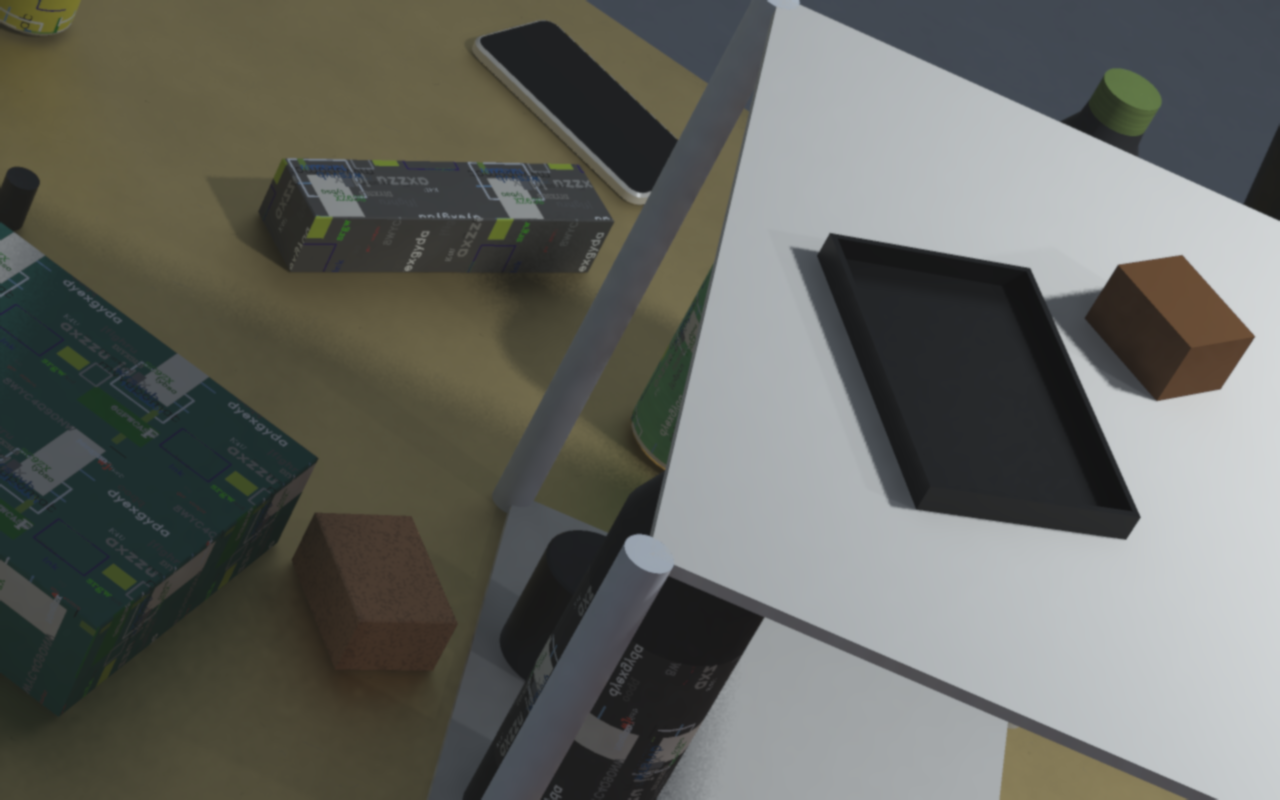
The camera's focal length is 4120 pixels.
Q1. What is the range offset of the phone near (580,105) behind the block near (1169,327) (m)?
A1. 0.59 metres

Q2. What is the distance between the camera and the box near (434,216) (m)?
A2. 2.11 metres

Q3. depth from camera for the point at (547,558)
In m, please.
A3. 1.90 metres

Q4. distance from camera to the cylinder near (17,196) (m)?
A4. 2.01 metres

Q5. which of the point at (105,759) and the point at (579,245) does the camera see from farther away
A5. The point at (579,245)

Q6. the depth at the point at (329,98) (m)?
A6. 2.22 metres

Q7. Does the point at (116,59) fall at a range of less than 1 metre from the camera? Return a boolean.
A7. False

